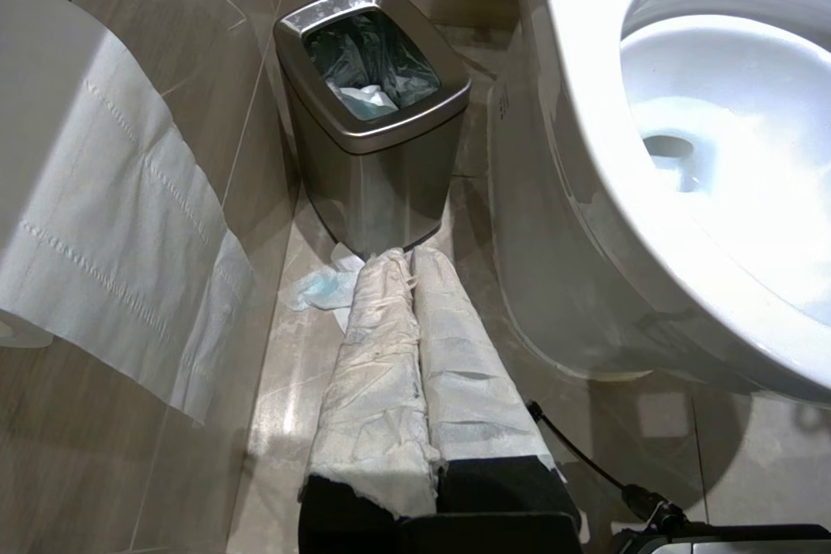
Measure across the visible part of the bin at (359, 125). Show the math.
Real size ≈ 22.2 cm
Opposite edges: (296, 138), (466, 104)
Size in the image = sqrt((466 - 296)^2 + (138 - 104)^2) = 173 px
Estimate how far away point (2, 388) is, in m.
0.26
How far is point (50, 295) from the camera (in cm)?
15.5
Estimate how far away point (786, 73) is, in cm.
52.1
